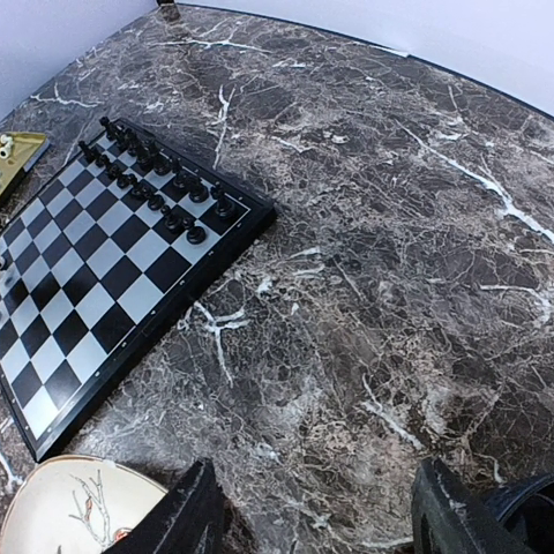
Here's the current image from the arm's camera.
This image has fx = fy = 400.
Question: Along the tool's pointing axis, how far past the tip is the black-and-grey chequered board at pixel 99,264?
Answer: 22.2 centimeters.

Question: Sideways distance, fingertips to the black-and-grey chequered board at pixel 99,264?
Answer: 19.0 centimeters to the left.

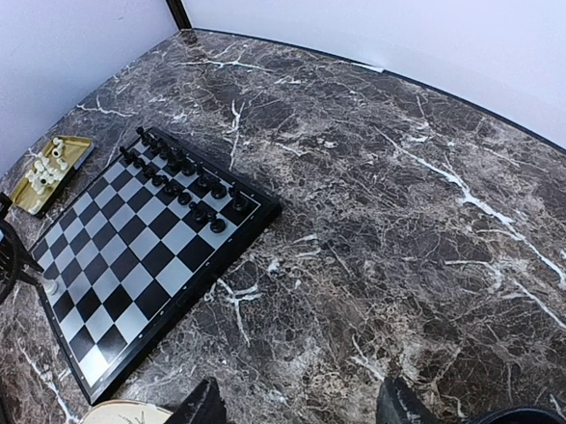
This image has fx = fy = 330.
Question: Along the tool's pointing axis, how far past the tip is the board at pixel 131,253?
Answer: 22.3 centimeters.

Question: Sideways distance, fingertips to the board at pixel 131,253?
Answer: 18.6 centimeters to the left.

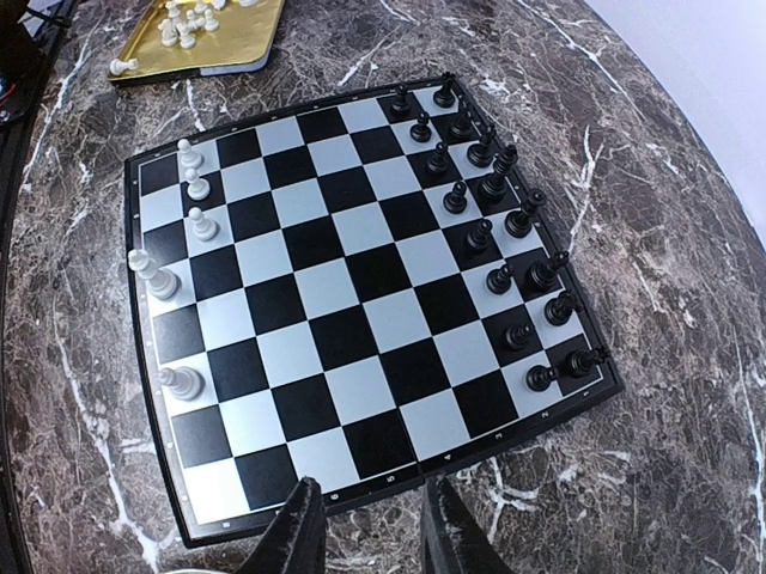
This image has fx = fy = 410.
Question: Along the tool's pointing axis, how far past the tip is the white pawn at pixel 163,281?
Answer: 14.4 centimeters.

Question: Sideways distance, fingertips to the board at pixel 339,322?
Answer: 2.0 centimeters to the left.

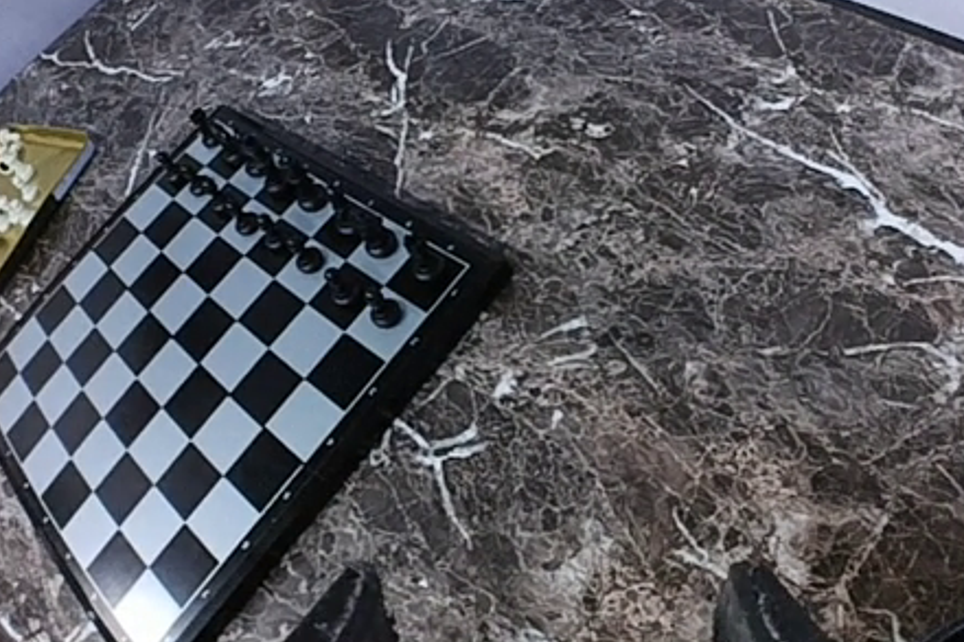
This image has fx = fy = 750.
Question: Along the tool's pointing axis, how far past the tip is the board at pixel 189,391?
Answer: 22.5 centimeters.

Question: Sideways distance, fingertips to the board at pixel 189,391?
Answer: 19.5 centimeters to the left.

